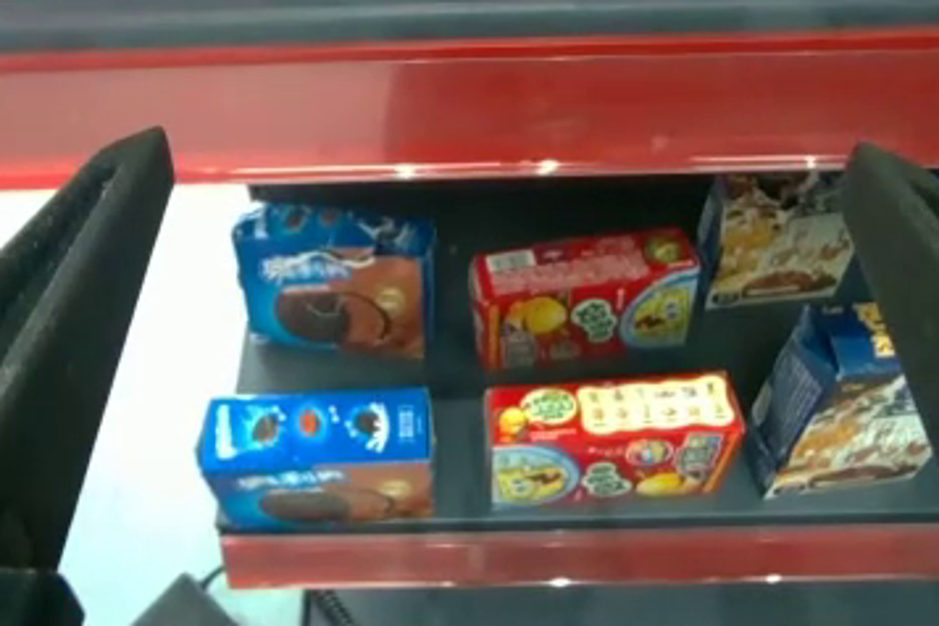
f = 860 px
how long the cookie box at (x=603, y=440) is?
It's about 14.6 centimetres long.
How far does the cookie box at (x=603, y=440) lie from the point of view of this shot?
Estimated at 49.8 centimetres.
